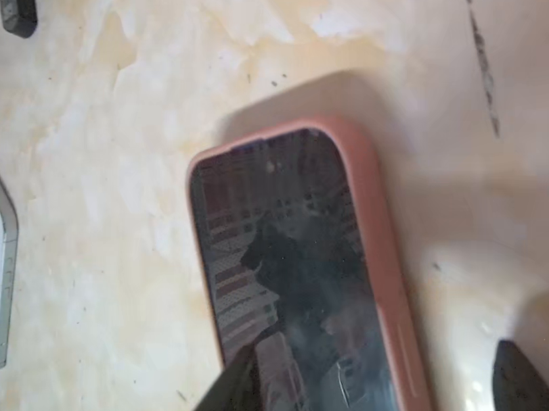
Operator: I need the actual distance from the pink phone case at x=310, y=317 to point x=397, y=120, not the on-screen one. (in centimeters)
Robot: Approximately 5.5 centimetres.
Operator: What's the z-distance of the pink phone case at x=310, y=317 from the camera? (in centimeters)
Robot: Approximately 12.8 centimetres.
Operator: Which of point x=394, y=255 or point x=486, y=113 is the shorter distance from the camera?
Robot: Point x=486, y=113.
